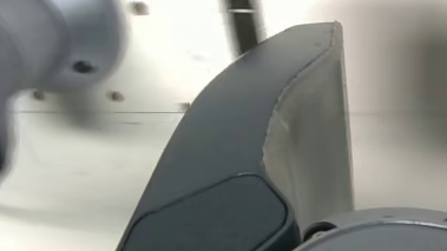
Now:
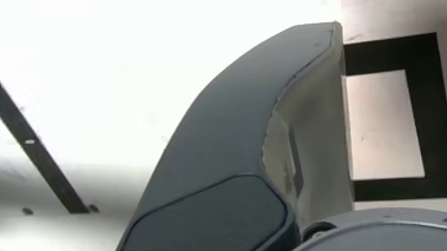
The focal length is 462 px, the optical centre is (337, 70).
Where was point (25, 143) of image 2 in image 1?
[232, 12]
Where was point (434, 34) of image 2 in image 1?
out of view
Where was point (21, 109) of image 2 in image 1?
out of view
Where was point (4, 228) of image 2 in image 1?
[143, 129]
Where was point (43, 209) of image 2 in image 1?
hidden
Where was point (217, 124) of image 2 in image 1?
on the gripper
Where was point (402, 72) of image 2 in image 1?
out of view
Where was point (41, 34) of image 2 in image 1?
out of view
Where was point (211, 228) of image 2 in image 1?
on the gripper
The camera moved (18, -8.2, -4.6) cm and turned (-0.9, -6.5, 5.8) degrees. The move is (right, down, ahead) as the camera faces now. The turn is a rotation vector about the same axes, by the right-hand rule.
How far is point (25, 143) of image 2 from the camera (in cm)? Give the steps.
Match in image 1: (232, 12)
Lens distortion: small
With the camera's turn undone = (232, 12) rotated by (0.9, 6.5, -5.8) degrees = (280, 14)
Shift in x = 280 − 25 = 255 px
Pixels from centre = 280 − 337 = -57 px
Depth = (focal length × move right − pixels from centre × move ahead) / shift = (462 × 18 − (-57) × (-4.6)) / 255 = (8316 − 262.2) / 255 = 8053.8 / 255 = 31.6 cm
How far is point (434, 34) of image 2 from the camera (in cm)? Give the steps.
Match in image 1: out of view, so can't triangulate
Depth by eye ≈ 21.5 cm
